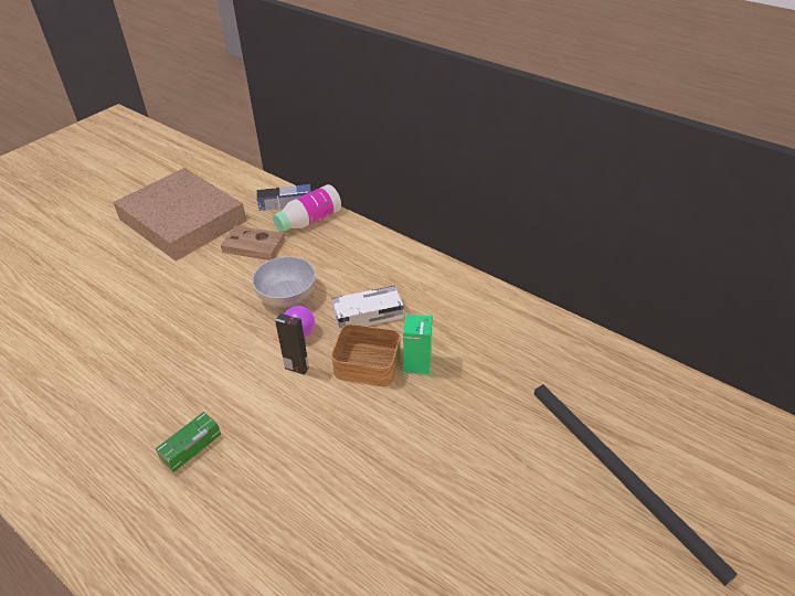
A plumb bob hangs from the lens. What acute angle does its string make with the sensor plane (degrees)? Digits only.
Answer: 43
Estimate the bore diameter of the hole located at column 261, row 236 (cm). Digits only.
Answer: 2.1
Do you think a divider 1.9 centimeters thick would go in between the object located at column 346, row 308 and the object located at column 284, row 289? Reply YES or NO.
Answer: YES
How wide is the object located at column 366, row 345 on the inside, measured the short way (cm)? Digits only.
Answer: 6.2
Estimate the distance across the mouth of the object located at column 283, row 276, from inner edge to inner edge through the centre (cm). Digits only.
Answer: 8.3
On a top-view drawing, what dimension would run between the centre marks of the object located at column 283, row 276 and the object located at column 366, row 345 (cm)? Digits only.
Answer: 17.1
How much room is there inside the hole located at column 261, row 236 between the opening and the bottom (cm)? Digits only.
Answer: 1.1
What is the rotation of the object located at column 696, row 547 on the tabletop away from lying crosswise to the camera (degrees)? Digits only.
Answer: 58
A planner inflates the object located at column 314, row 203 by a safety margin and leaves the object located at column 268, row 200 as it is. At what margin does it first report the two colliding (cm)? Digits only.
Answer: 1.0
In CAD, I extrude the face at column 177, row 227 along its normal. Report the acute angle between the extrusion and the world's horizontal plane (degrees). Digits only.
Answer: 90
